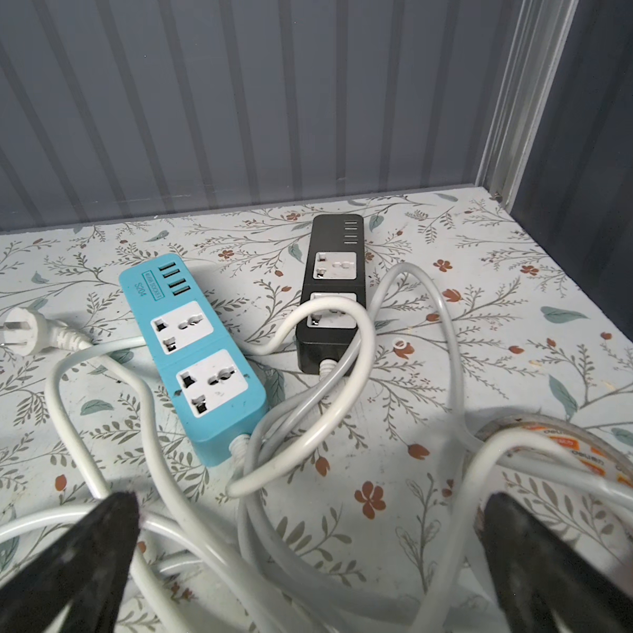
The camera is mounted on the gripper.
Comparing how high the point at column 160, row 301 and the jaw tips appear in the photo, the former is higher.
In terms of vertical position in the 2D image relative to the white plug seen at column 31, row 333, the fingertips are further down.
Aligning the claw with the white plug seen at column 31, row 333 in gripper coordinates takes 20.9 cm left and 4.2 cm down.
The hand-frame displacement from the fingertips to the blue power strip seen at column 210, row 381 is 6.4 cm left, 4.4 cm down and 11.2 cm forward.
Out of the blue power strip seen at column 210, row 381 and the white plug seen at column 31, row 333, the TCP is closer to the blue power strip.
